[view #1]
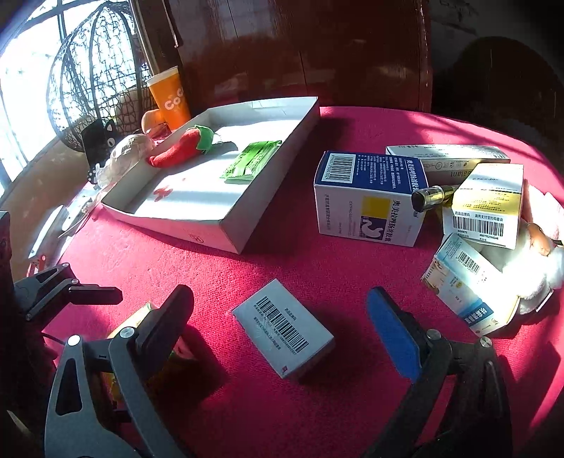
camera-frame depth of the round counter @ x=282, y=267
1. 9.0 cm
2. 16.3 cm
2.
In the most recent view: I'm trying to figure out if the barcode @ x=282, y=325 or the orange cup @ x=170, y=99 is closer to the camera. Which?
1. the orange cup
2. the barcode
2.
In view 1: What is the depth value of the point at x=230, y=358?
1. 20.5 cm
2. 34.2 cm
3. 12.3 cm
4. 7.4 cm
3.
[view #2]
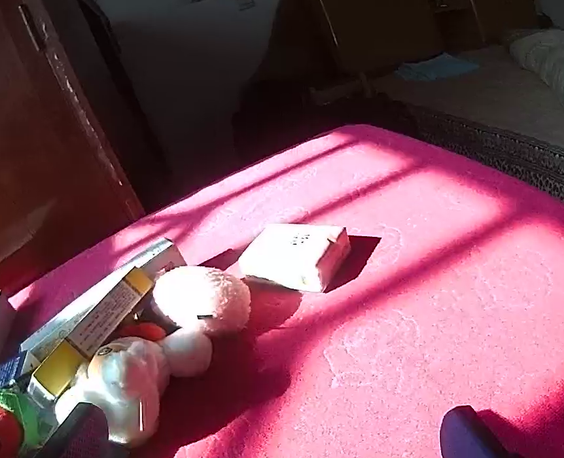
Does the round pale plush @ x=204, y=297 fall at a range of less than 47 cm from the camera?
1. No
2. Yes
2.
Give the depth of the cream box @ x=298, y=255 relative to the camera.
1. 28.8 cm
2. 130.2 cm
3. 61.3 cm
1.
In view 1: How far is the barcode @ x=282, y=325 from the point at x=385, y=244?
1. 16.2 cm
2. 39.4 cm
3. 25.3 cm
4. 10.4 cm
4.
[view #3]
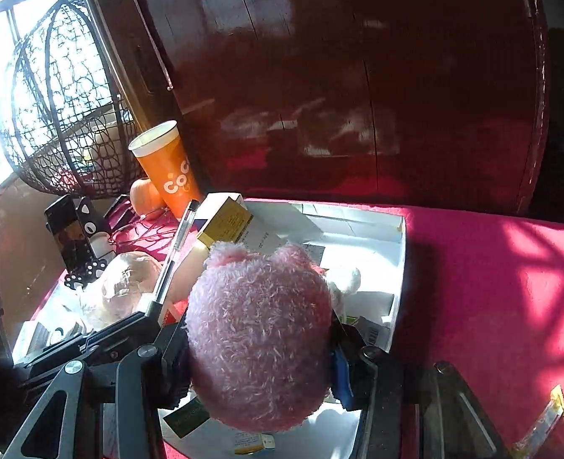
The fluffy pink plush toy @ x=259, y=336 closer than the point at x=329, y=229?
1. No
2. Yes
2.
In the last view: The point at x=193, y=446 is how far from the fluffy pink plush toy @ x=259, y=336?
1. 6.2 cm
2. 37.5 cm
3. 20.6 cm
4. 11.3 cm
3.
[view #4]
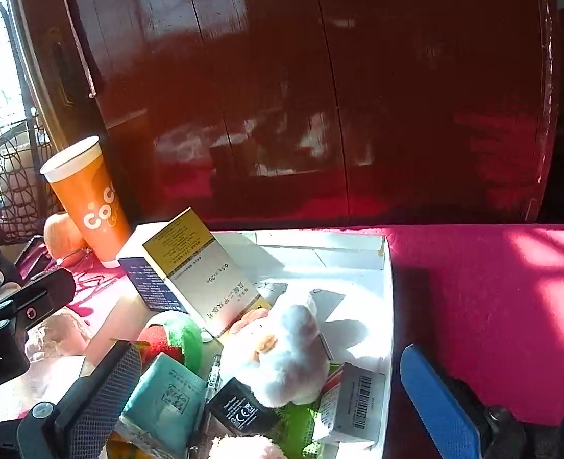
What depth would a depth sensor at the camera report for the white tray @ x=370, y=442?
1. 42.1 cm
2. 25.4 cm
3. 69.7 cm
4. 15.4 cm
4.
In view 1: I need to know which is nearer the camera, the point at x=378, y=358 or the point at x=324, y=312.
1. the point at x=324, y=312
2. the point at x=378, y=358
2.
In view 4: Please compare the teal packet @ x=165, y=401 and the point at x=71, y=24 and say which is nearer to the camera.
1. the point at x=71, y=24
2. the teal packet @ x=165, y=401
2.
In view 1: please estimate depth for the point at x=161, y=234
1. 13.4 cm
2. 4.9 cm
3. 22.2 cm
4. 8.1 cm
3.
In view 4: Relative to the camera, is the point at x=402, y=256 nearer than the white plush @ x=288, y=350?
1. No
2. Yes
1.
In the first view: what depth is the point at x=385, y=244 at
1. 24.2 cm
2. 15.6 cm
2.
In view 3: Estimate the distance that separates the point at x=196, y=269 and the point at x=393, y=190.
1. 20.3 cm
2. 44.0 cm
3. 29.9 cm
3.
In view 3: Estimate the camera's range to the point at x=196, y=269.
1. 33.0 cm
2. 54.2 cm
1.
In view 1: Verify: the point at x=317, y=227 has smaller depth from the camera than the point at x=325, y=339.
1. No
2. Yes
1.
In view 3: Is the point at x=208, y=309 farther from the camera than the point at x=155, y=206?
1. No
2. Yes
1.
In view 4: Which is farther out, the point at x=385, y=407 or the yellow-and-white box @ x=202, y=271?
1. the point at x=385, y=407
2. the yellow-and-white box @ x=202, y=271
2.
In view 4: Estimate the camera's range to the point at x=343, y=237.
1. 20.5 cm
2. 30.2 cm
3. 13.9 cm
2.
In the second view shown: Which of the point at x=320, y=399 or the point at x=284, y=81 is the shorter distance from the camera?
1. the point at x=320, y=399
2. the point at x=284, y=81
1.
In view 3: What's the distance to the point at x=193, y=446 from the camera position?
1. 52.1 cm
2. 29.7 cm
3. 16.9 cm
3.
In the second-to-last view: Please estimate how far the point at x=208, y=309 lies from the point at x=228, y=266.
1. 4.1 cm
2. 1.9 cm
2.
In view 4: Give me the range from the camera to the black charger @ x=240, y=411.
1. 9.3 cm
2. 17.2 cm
2.
